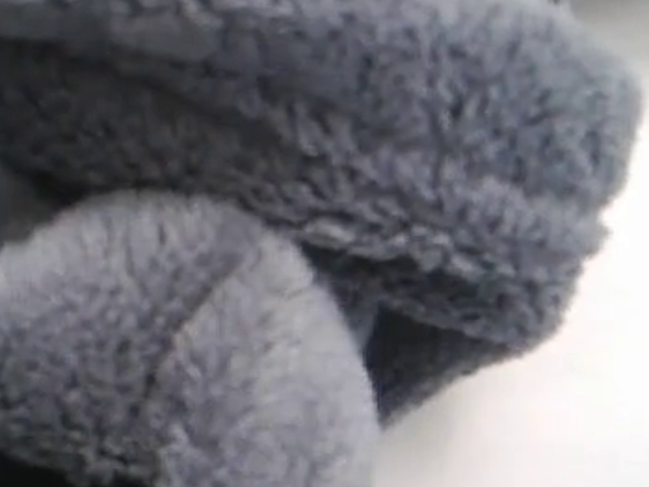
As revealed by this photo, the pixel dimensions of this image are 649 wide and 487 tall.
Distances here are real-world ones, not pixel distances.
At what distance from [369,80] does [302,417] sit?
0.104ft

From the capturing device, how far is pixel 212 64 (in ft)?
0.26

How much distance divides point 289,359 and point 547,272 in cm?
2.9

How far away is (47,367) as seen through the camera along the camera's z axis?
0.09 meters

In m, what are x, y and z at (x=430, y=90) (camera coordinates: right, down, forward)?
(0.009, -0.014, 0.083)

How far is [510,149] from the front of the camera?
8.9 centimetres

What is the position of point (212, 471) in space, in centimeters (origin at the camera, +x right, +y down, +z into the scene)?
(-1.0, 2.1, 8.3)

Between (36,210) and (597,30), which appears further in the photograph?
(597,30)

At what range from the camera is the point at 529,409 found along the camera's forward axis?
0.456 ft

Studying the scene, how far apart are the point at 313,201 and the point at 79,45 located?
0.086ft

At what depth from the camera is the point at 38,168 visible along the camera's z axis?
0.295 ft

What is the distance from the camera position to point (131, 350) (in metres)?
0.09

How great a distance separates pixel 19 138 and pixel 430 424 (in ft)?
0.25

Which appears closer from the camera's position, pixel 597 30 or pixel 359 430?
pixel 359 430

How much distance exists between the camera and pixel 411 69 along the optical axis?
0.269 ft

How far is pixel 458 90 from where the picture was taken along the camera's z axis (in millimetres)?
84

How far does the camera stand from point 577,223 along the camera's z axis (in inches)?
3.77

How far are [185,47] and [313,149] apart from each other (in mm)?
16

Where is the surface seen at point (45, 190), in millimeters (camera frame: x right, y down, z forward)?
(-29, -6, 94)

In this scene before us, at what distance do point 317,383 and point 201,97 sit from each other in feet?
0.10

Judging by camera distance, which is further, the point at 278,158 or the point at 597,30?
the point at 597,30
